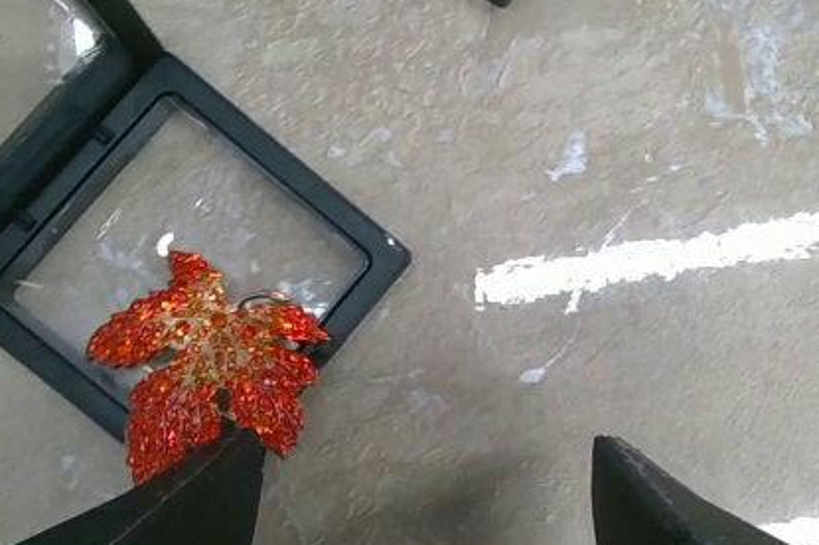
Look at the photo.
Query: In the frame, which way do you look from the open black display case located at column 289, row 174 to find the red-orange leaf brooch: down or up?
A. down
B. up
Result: A
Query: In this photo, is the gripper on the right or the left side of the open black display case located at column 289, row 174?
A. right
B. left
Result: A
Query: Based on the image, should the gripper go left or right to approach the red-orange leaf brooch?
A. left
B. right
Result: A
